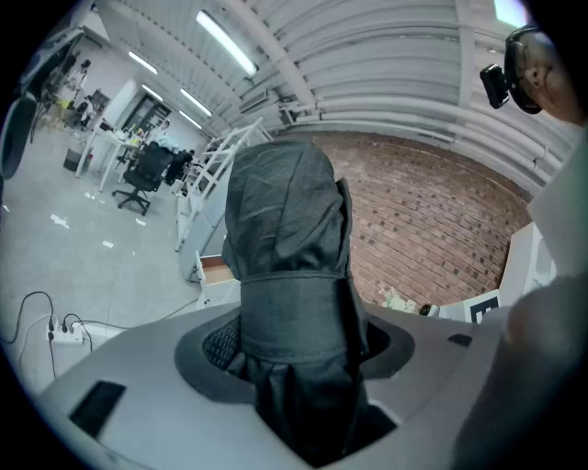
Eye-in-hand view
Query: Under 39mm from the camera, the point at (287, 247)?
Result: no
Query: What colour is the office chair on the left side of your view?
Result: The office chair is black.
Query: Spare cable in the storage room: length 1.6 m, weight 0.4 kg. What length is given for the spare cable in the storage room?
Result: 1.6 m
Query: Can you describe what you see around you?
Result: I see a large indoor workspace through a wide, round fisheye view, with something wrapped in dark fabric standing in the middle. On the left there is a pale floor with an office chair and a cluttered table, and a brick surface is behind the centre. Part of a person's head wearing a black device shows at the upper right.
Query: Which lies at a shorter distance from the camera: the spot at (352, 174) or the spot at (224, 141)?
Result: spot at (352, 174)
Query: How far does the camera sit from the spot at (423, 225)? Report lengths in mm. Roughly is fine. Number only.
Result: 835
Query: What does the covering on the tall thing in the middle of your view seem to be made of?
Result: Fabric
